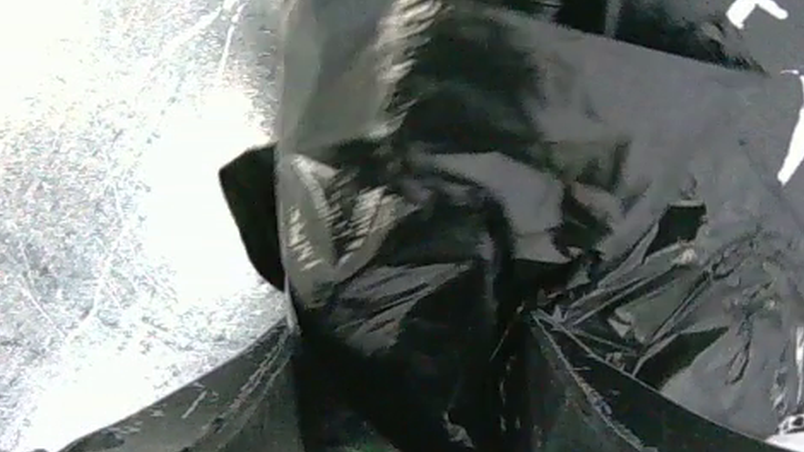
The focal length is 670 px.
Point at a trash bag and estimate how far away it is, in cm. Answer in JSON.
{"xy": [514, 74], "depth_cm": 10.2}
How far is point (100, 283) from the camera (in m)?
0.149
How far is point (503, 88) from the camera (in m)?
0.103
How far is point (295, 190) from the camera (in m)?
0.110
